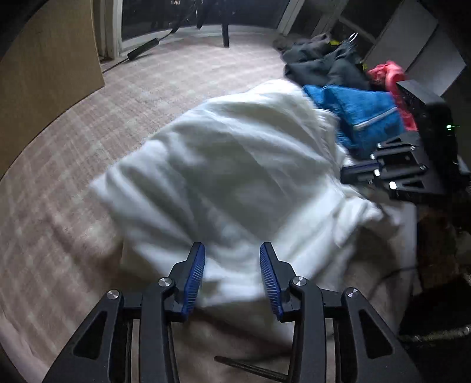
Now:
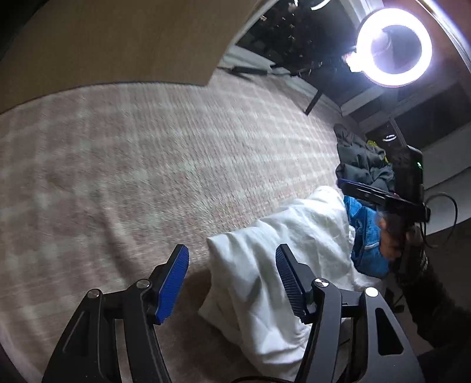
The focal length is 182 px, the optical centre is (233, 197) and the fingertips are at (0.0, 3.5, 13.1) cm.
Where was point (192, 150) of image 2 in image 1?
[98, 133]
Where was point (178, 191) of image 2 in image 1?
[91, 168]
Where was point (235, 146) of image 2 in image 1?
[137, 107]
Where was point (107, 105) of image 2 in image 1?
[39, 148]
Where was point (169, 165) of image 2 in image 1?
[82, 155]
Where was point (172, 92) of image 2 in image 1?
[78, 108]
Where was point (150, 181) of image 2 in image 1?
[71, 174]
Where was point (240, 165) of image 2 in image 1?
[144, 117]
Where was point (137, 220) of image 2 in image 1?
[68, 205]
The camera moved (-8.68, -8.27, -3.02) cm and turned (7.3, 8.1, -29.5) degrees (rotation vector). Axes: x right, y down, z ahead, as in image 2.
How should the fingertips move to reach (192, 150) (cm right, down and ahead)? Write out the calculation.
Match in image 1: (98, 133)
Lens distortion: too large to triangulate
Depth ≈ 18.7 cm
Right of the camera ≈ -4.4 cm
Down from the camera ≈ -5.0 cm
Offset = (right, down, depth) - fingertips = (-4.4, -5.0, 18.7) - (0.0, 3.5, 13.1) = (-4.4, -8.5, 5.6) cm
Between the fingers? no
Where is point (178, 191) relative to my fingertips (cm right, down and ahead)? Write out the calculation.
Match in image 1: (91, 168)
Lens distortion: too large to triangulate
Depth ≈ 16.4 cm
Right of the camera ≈ -5.1 cm
Down from the camera ≈ -0.6 cm
Offset = (right, down, depth) - fingertips = (-5.1, -0.6, 16.4) - (0.0, 3.5, 13.1) = (-5.1, -4.1, 3.3) cm
Between the fingers? no
